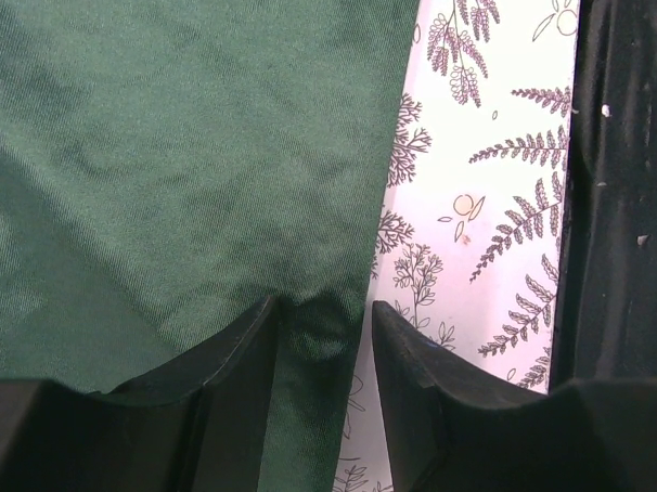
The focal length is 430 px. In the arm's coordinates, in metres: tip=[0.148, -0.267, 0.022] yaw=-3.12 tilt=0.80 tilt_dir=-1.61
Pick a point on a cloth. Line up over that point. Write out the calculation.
Cloth: at (190, 144)
Where the gripper would land: (323, 306)
Error right in the image ≈ -0.046 m
Error up in the image ≈ 0.057 m
Image right, in the arm's axes = (cos(yaw), sin(yaw)) = (cos(-3.12), sin(-3.12)) = (-1.000, -0.022)
Image up, in the arm's axes = (-sin(yaw), cos(yaw)) = (0.022, -1.000)
Move = error right · image right + error up · image up = -0.046 · (-1.000, -0.022) + 0.057 · (0.022, -1.000) = (0.047, -0.056) m
Goal = tip + move = (0.148, -0.267) + (0.047, -0.056) = (0.195, -0.323) m
Distance to move = √(0.047² + (-0.056)²) = 0.073 m
Lined up before the move (within 0.02 m)? 0.073 ≥ 0.02, so no
